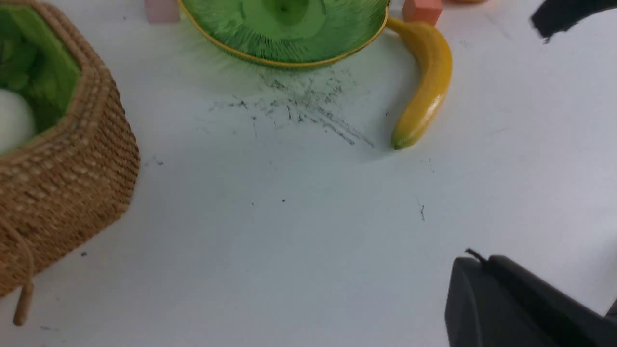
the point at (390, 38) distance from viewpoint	537 millimeters
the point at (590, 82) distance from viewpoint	546 millimeters
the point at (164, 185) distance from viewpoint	403 millimeters
